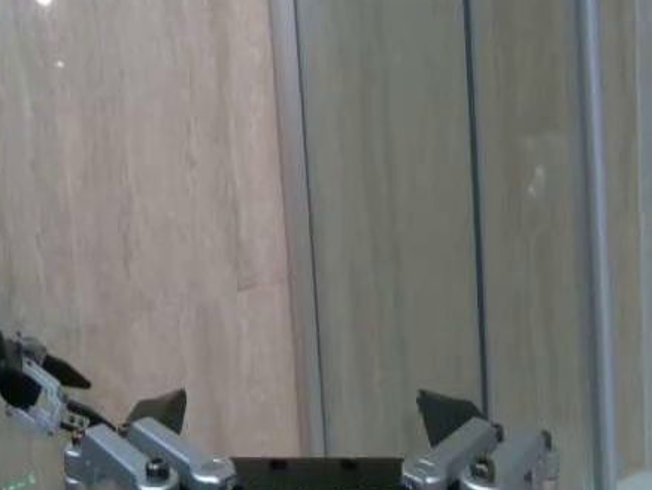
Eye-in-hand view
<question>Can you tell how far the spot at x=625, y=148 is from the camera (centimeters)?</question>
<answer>Approximately 111.8 cm</answer>
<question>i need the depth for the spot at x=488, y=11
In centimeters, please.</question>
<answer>Approximately 43.1 cm</answer>
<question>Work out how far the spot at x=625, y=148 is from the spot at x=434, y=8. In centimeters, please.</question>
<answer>Approximately 83.9 cm</answer>
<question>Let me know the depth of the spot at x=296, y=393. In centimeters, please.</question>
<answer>Approximately 79.0 cm</answer>
